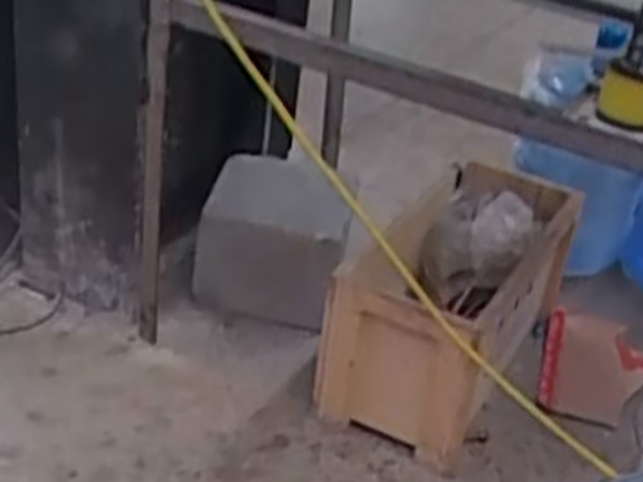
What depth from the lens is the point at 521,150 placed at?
219.8 cm

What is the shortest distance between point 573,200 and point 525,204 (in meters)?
0.10

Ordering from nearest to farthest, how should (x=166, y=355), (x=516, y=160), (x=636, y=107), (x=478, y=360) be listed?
(x=636, y=107), (x=478, y=360), (x=166, y=355), (x=516, y=160)

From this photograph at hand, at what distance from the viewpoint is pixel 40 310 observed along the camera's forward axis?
6.771 feet

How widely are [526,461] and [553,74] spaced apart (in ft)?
3.35

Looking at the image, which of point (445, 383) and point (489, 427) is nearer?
point (445, 383)

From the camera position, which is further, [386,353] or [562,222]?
[562,222]

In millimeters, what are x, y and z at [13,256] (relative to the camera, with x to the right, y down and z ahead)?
(-635, 32, 2166)

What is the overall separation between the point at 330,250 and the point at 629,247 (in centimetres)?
72.5

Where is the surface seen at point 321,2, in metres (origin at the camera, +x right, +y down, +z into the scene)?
(0.000, -0.564, 2.487)

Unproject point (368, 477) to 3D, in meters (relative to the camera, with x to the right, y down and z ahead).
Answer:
(0.075, 0.378, 1.661)

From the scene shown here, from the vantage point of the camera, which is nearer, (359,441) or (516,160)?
(359,441)

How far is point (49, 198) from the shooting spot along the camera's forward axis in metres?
2.07

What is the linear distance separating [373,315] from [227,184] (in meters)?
0.59

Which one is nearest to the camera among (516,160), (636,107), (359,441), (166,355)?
(636,107)

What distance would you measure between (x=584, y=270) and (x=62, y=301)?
1.11 m

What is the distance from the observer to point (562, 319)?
2.16 metres

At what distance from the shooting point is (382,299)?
1.66 meters

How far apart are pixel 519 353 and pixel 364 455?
0.47m

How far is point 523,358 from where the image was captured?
203.0 centimetres

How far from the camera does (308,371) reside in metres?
1.87

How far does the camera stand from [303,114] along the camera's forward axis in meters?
2.34

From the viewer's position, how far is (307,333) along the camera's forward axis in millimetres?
2018
